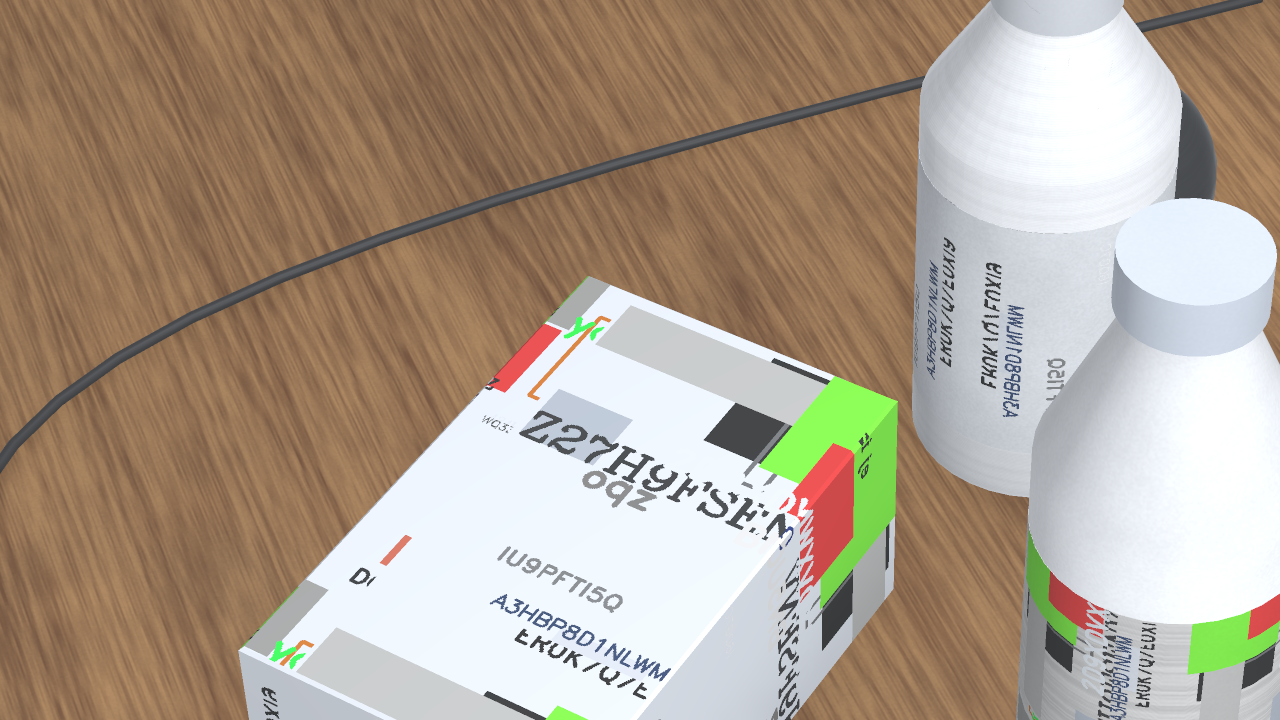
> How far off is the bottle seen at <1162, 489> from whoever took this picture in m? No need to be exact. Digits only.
0.71
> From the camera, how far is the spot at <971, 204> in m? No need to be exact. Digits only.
0.85
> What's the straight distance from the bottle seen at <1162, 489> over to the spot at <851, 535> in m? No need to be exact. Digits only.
0.14
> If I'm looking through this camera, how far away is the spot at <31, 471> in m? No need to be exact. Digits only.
0.92
